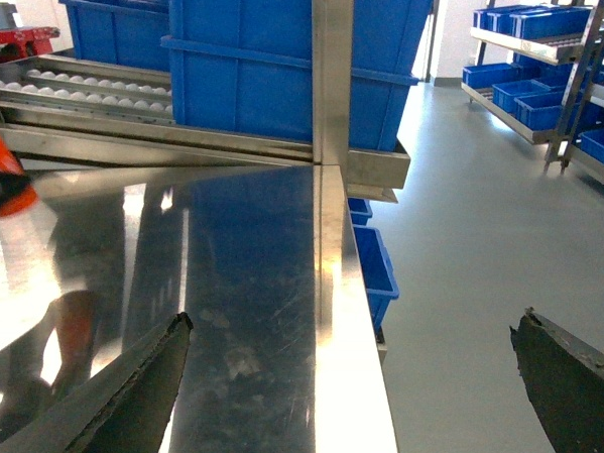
the point at (229, 96) distance from lens: 79.0 centimetres
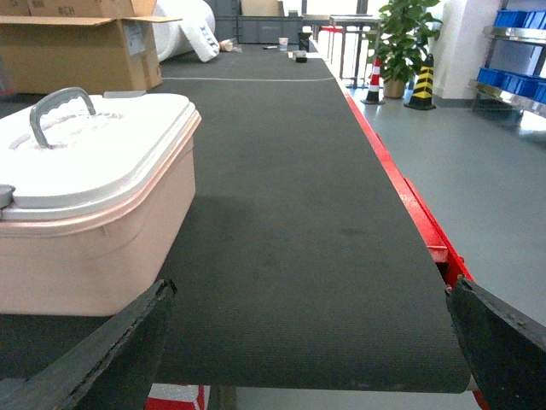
the point at (144, 78) distance from lens: 128.1 centimetres
